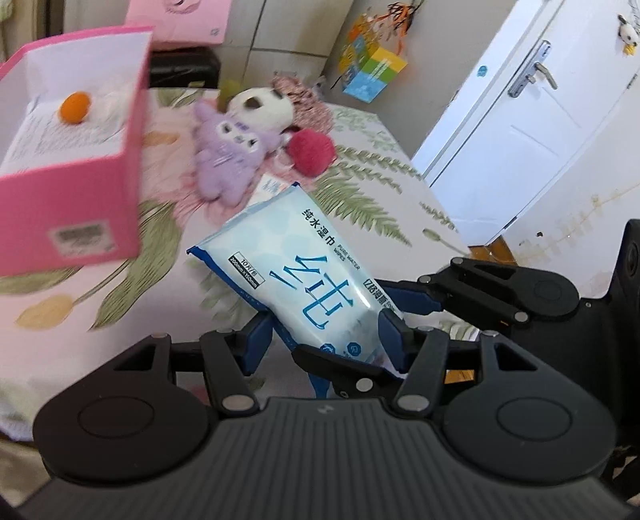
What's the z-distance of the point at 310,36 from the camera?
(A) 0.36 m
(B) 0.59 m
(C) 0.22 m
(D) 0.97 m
(D) 0.97 m
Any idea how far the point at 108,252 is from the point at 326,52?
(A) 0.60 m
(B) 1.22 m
(B) 1.22 m
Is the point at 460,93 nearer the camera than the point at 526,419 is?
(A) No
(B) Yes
(A) No
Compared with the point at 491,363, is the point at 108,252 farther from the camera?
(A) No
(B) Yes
(B) Yes
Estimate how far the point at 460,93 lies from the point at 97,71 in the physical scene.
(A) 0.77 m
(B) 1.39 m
(A) 0.77 m
